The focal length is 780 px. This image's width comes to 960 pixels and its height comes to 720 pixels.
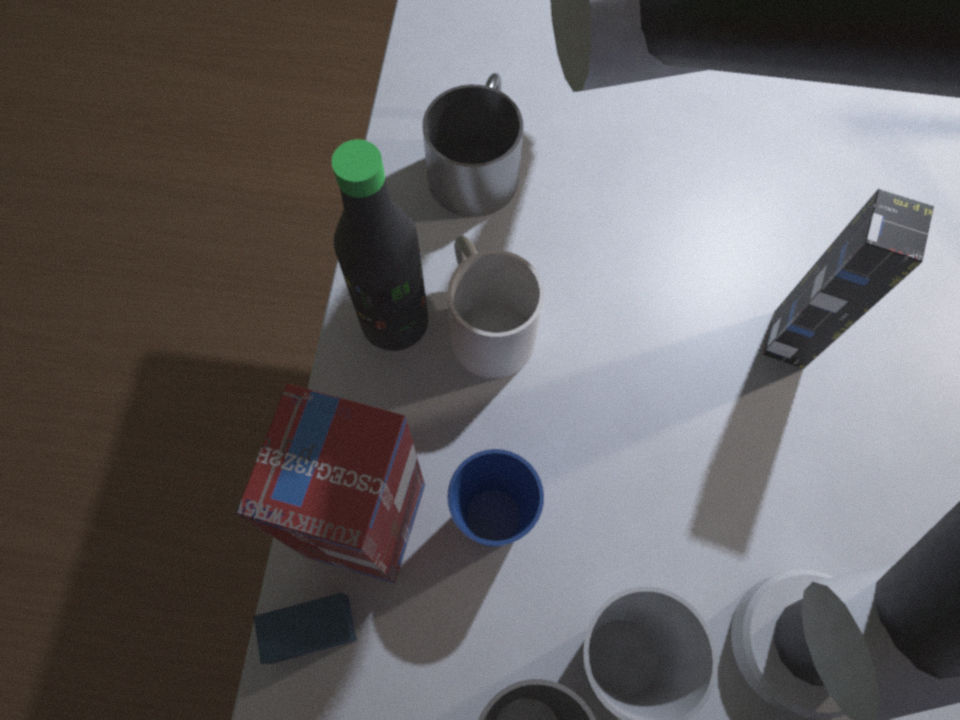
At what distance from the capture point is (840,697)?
0.439 m

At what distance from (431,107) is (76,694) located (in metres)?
1.285

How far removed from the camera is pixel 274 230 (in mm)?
1740

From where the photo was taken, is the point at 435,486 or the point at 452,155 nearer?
the point at 435,486

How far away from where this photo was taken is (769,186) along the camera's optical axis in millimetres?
733

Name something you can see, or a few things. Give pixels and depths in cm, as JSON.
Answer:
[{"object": "cup", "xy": [495, 497], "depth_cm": 62.1}]

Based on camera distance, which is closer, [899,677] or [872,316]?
[899,677]

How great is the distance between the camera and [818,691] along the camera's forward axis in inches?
21.32

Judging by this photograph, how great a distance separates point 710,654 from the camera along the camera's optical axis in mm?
488

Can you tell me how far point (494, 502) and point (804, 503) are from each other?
0.816 feet

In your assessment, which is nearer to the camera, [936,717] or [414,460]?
[414,460]

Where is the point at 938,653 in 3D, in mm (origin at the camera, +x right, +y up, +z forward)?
(221, -141, 375)

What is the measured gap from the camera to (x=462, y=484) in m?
0.571

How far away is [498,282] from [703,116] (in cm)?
29.0

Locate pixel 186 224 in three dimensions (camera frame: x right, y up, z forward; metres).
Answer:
(-0.658, 0.304, 1.745)

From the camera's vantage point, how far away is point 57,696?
4.565 ft

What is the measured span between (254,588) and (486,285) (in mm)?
1038

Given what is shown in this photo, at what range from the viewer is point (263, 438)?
5.138ft
